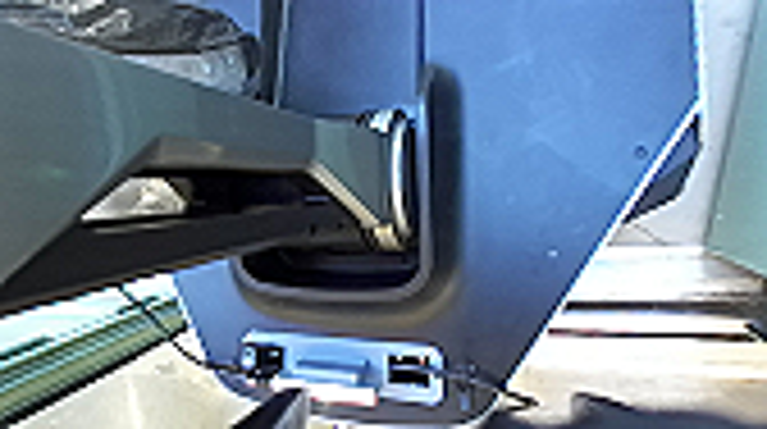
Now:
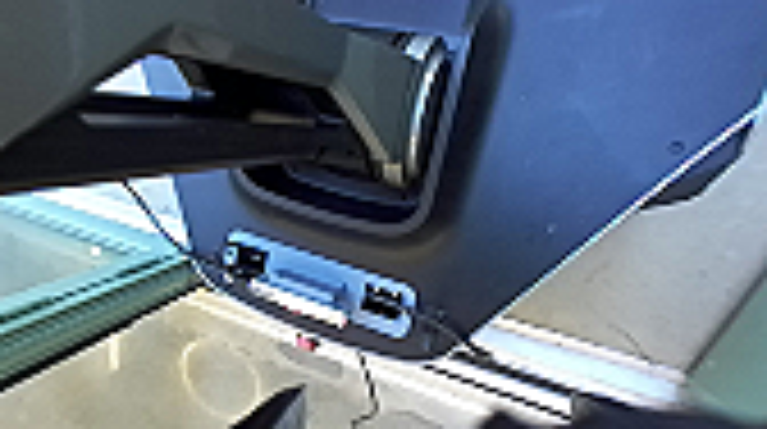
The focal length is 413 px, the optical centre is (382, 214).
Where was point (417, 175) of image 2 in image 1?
[411, 235]
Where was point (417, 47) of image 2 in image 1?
[380, 121]
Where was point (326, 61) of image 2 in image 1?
[300, 146]
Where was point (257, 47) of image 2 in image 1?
[238, 149]
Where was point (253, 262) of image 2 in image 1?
[271, 359]
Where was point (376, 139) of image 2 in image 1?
[363, 208]
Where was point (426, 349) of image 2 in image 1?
[466, 409]
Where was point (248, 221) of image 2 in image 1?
[259, 319]
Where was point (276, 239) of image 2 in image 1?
[290, 331]
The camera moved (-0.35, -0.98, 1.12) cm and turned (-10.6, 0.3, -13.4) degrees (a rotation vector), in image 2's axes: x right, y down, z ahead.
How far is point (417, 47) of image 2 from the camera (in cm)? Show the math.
In image 1: (380, 121)
Lens distortion: small
Corrected for the turn = (380, 121) rotated by (10.6, -0.3, 13.4) degrees = (410, 39)
Shift in y = 39 - 47 = -8 px, too small to triangulate
Depth by eye ≈ 29.3 cm
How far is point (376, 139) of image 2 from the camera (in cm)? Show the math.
In image 1: (363, 208)
Lens distortion: small
Corrected for the turn = (363, 208) rotated by (10.6, -0.3, 13.4) degrees = (371, 127)
Shift in y = 127 - 139 = -12 px
Pixels from centre = 127 - 214 = -87 px
Depth = (focal length · move down - pixels from centre · move ahead) / shift = (413 · (-0.98) - (-87) · 1.12) / (-12) = (-404.74 - (-97.44)) / (-12) = -307.3 / (-12) = 25.6 cm
